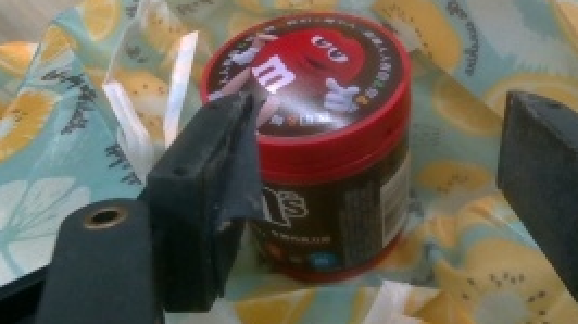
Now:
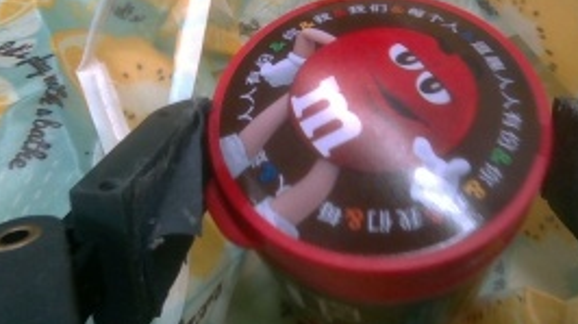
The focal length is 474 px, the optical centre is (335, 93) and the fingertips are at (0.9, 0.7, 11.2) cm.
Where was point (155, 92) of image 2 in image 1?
[157, 101]
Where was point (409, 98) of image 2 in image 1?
[323, 61]
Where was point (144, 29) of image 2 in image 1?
[147, 66]
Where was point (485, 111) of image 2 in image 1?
[369, 63]
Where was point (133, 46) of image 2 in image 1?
[140, 75]
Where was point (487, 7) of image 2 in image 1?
[385, 23]
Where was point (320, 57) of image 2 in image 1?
[269, 47]
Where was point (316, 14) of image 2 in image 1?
[266, 27]
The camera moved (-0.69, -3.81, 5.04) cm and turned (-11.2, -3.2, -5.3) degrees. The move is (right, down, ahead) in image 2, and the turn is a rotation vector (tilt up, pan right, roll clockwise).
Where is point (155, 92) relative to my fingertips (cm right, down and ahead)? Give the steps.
Same point in image 1: (157, 101)
Lens distortion: small
With the camera's turn undone = (157, 101) rotated by (11.2, 3.2, 5.3) degrees = (188, -7)
Disparity in y = -7 − 92 = -99 px
Pixels from centre = -7 − 93 = -100 px
Depth = (focal length × move down − pixels from centre × move ahead) ÷ disparity = (474 × (-3.81) − (-100) × 5.04) ÷ (-99) = (-1805.94 − (-504)) ÷ (-99) = -1301.94 ÷ (-99) = 13.2 cm
Right of the camera = (x − centre x) × depth ÷ focal length = (155 − 335) × 13.2 ÷ 474 = -5.0 cm
Down from the camera = (y − centre y) × depth ÷ focal length = (92 − 93) × 13.2 ÷ 474 = 0.0 cm
Offset = (right, down, depth) − fingertips = (-5.0, 0.0, 13.2) − (0.9, 0.7, 11.2) = (-5.9, -0.7, 2.0) cm
Would closing now pinch that exact spot? no
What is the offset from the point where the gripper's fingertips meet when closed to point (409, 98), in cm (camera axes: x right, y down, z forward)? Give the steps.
Same point in image 1: (323, 61)
Lens distortion: small
With the camera's turn undone = (323, 61) rotated by (11.2, 3.2, 5.3) degrees = (357, -34)
Disparity in y = -34 − 98 = -132 px
Pixels from centre = -34 − 93 = -127 px
Depth = (focal length × move down − pixels from centre × move ahead) ÷ disparity = (474 × (-3.81) − (-127) × 5.04) ÷ (-132) = (-1805.94 − (-640.08)) ÷ (-132) = -1165.86 ÷ (-132) = 8.8 cm
Right of the camera = (x − centre x) × depth ÷ focal length = (409 − 335) × 8.8 ÷ 474 = 1.4 cm
Down from the camera = (y − centre y) × depth ÷ focal length = (98 − 93) × 8.8 ÷ 474 = 0.1 cm
Offset = (right, down, depth) − fingertips = (1.4, 0.1, 8.8) − (0.9, 0.7, 11.2) = (0.5, -0.6, -2.4) cm
Would closing now pinch that exact spot? maybe
